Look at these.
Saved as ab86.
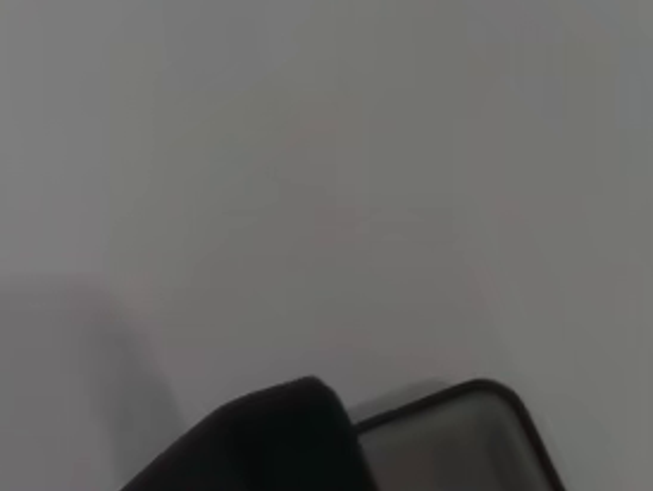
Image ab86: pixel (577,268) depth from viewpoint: 28.4 cm.
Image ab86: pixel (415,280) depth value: 27.9 cm.
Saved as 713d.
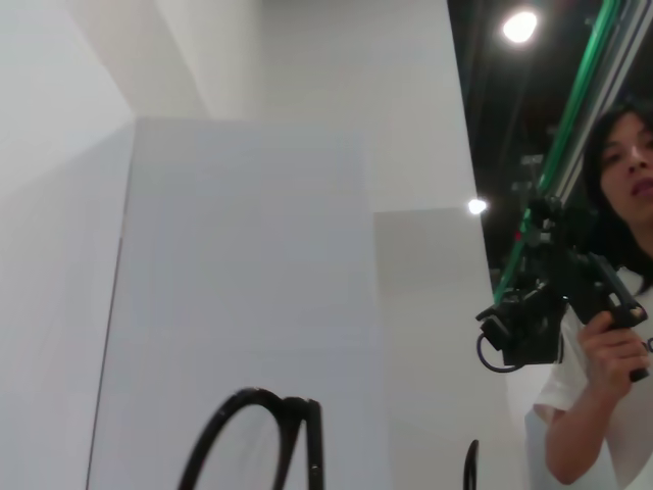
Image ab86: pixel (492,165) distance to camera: 28.9 cm.
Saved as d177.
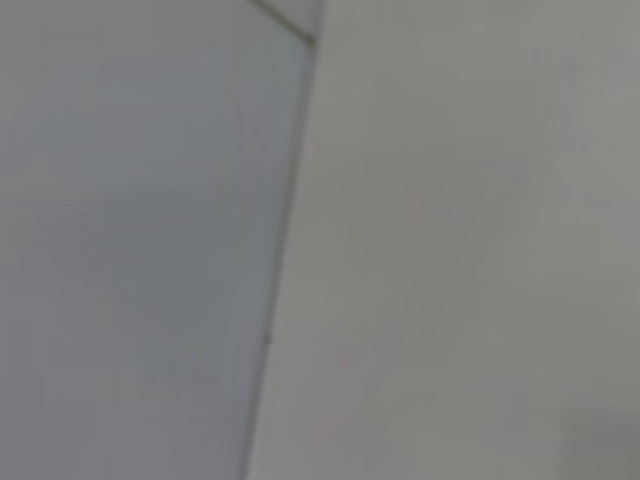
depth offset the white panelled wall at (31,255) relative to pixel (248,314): -7.1 cm.
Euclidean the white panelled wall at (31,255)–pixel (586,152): 19.0 cm.
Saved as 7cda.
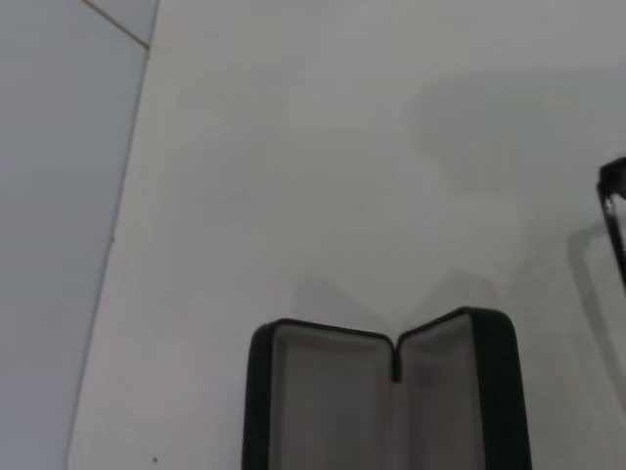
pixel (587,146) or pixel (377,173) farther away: Pixel (377,173).
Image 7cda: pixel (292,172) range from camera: 31.6 cm.
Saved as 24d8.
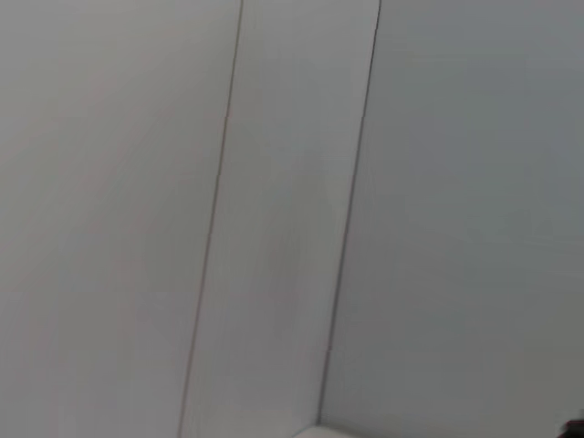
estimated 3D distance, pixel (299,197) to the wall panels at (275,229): 7.9 cm.
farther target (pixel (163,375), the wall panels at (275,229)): The wall panels at (275,229).
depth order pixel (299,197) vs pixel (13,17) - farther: Pixel (299,197).
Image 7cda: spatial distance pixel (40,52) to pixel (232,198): 13.1 cm.
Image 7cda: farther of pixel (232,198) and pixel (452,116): Pixel (232,198).
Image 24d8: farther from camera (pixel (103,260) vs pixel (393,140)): Pixel (393,140).
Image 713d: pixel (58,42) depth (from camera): 82.4 cm.
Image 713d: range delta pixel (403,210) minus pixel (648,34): -50.2 cm.
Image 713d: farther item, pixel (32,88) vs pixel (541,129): Pixel (541,129).
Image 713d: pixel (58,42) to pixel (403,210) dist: 136.8 cm.
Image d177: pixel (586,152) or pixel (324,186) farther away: Pixel (324,186).
